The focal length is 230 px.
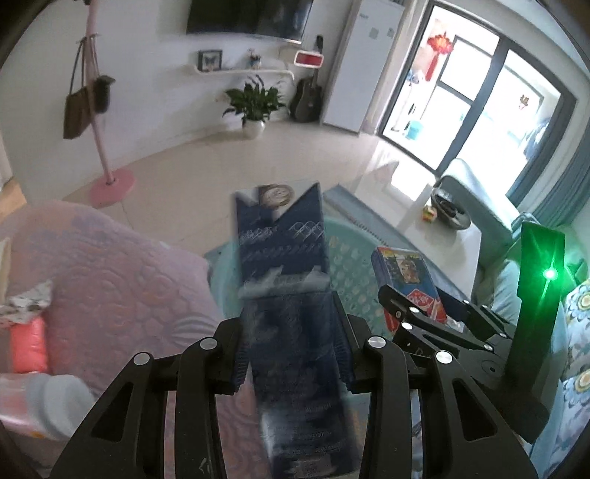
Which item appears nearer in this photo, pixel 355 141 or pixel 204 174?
pixel 204 174

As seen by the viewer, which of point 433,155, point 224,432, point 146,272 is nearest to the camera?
point 224,432

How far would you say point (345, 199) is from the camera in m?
0.818

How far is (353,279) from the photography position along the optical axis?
36.7 cm

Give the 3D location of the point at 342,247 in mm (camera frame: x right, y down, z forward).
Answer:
(76, 12, 355)

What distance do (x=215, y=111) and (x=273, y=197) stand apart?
188.4 centimetres

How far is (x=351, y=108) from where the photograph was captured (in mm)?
2137

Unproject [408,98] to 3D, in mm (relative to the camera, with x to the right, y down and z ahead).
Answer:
(1685, -2105, 2610)

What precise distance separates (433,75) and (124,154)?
13.944ft

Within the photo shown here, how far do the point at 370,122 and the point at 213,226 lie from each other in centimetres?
231.8

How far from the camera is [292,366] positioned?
0.249 feet

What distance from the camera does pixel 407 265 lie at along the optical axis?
0.194 metres

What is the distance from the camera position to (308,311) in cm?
8.2

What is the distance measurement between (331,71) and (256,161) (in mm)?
1509

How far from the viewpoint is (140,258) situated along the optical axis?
141mm

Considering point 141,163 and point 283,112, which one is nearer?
point 141,163

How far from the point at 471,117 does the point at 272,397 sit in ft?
9.646

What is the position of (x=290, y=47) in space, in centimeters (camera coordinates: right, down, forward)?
(-4.1, -171.3, 150.0)

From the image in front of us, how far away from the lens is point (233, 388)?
6.2cm

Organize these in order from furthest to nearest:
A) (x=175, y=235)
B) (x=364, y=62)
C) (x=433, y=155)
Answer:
(x=433, y=155) > (x=364, y=62) > (x=175, y=235)

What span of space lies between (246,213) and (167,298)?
0.090 meters

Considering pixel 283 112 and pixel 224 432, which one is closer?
pixel 224 432

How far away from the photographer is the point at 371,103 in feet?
7.222
